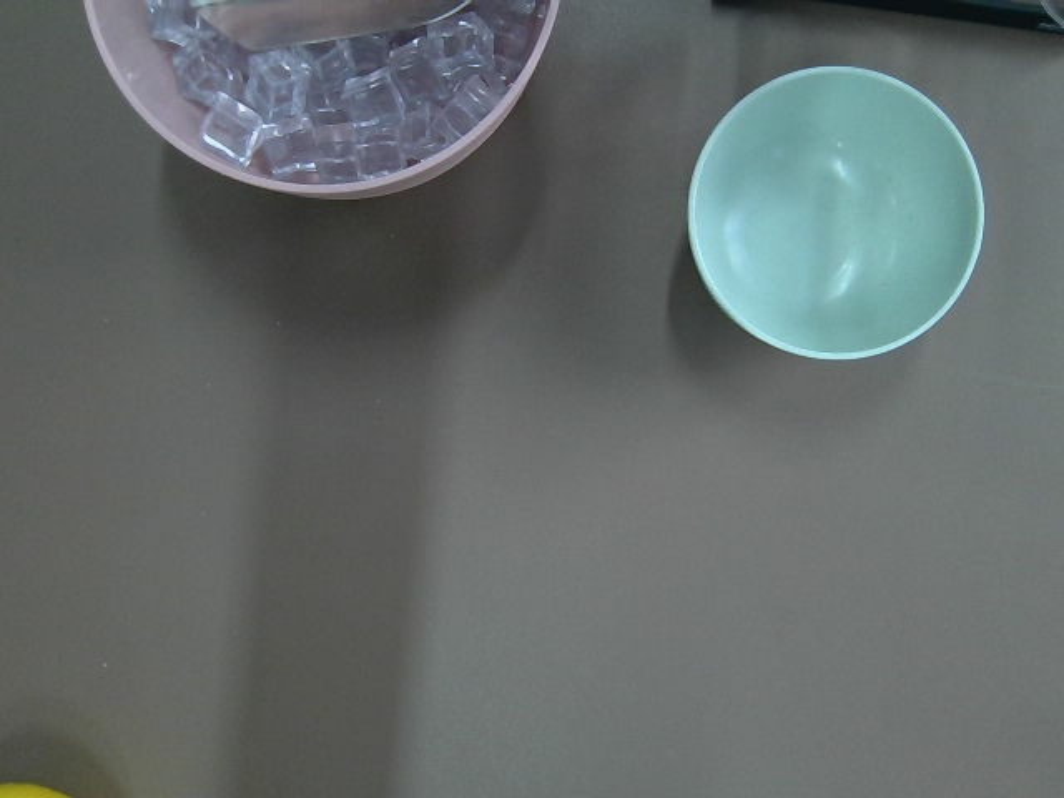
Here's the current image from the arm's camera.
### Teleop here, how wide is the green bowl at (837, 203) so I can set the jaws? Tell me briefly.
I'd put it at 13.5 cm.

